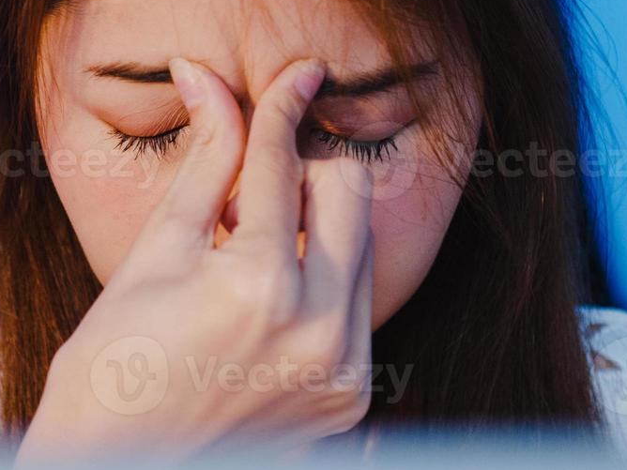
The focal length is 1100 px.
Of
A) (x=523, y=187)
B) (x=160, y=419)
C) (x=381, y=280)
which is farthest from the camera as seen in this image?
(x=523, y=187)

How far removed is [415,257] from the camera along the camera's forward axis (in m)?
0.83

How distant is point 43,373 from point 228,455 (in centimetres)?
42

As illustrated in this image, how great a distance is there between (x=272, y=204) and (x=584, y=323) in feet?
1.98

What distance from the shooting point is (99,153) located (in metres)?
0.80

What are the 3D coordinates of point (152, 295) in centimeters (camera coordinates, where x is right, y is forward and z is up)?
(-10, 67, -4)

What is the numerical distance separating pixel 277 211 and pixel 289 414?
0.47ft

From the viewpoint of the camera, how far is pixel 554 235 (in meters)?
1.06

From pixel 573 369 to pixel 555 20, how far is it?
0.34 metres

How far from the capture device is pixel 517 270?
1045 mm

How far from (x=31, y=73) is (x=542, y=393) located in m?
0.56

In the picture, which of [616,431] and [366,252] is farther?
[616,431]

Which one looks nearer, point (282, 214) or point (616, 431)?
point (282, 214)

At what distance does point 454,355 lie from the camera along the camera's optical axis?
105cm

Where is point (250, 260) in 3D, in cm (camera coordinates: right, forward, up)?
(-4, 68, -2)

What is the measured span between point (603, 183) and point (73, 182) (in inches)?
29.7

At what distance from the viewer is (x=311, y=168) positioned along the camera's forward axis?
740 millimetres

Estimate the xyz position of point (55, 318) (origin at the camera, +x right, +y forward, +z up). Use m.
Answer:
(-0.25, 1.08, -0.08)

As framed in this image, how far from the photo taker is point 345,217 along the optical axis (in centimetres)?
72

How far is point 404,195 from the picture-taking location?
80 centimetres

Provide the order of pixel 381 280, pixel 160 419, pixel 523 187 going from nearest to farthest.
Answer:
pixel 160 419, pixel 381 280, pixel 523 187

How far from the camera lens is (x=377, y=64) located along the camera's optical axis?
0.75 meters

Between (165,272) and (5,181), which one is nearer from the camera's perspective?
(165,272)
